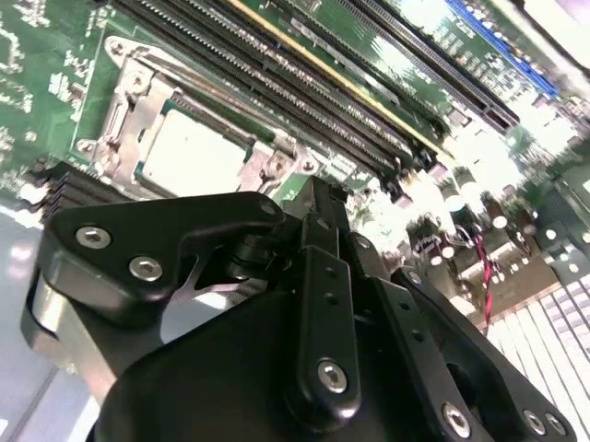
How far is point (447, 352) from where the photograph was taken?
9.8 cm

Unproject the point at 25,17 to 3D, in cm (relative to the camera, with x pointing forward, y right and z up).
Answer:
(14.2, -10.6, 7.9)

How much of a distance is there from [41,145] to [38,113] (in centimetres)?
1.9

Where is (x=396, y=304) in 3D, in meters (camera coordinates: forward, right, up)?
(0.091, 0.026, -0.021)

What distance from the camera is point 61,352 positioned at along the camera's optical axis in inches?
3.04

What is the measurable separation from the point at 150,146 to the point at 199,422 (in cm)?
14.0

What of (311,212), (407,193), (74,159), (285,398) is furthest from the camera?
(74,159)

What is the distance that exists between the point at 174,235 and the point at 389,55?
0.11 metres

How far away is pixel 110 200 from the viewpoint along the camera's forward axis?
198 millimetres

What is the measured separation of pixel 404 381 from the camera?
72 mm

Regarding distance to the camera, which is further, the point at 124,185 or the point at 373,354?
the point at 124,185

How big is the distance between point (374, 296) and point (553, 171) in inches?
5.01

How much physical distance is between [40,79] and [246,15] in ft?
0.32

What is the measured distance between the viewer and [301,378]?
6.0 centimetres

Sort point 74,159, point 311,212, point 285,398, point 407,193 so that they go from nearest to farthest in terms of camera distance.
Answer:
point 285,398
point 311,212
point 407,193
point 74,159

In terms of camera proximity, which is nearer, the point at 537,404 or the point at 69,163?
the point at 537,404

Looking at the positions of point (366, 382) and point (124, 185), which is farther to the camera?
point (124, 185)

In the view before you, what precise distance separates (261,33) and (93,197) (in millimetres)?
128

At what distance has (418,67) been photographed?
5.29 inches

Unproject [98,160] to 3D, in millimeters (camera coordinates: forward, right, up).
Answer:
(176, -95, 29)

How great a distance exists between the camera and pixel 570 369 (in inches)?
5.70

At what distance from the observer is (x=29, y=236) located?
0.20 meters

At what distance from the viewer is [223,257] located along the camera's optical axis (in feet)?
0.35
